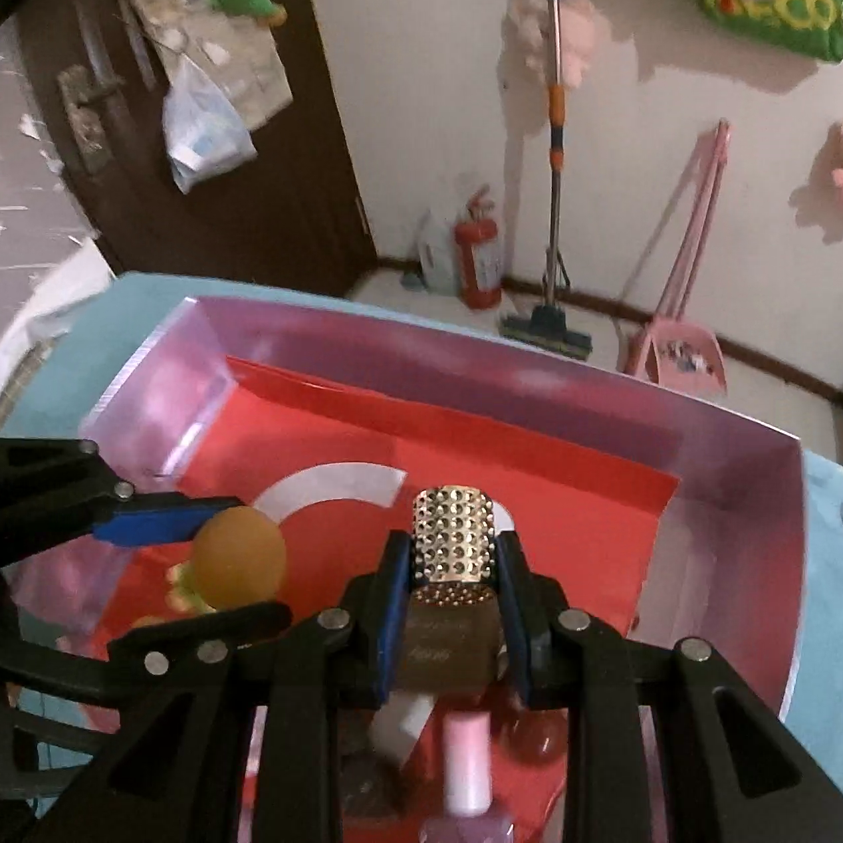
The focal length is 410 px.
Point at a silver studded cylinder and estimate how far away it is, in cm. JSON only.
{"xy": [451, 517], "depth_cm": 11.6}
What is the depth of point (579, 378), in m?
0.139
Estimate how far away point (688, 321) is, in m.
1.052
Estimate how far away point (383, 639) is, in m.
0.076
